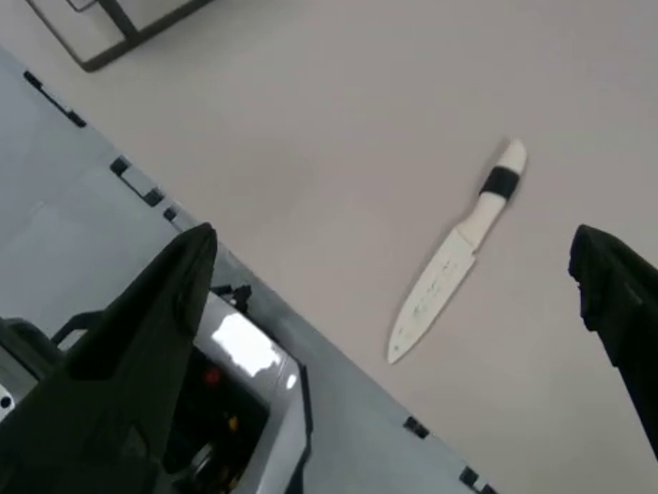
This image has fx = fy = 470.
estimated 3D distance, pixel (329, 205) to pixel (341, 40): 13.7 centimetres
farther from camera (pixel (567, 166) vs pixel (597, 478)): Pixel (567, 166)
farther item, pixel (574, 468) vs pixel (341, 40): Pixel (341, 40)
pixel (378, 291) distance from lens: 33.1 centimetres
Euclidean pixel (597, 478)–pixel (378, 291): 19.0 centimetres
